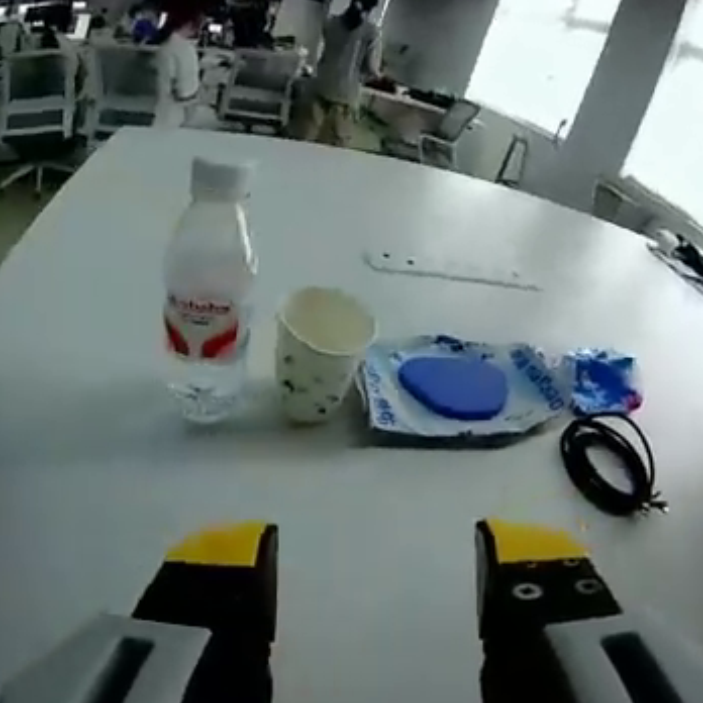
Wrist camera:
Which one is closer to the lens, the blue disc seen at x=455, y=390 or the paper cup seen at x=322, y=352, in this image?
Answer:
the paper cup
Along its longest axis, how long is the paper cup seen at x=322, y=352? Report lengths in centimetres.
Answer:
9.5 cm
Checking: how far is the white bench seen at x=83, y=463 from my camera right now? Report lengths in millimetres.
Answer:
217 mm
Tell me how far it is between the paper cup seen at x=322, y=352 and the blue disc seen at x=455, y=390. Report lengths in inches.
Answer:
6.1 in
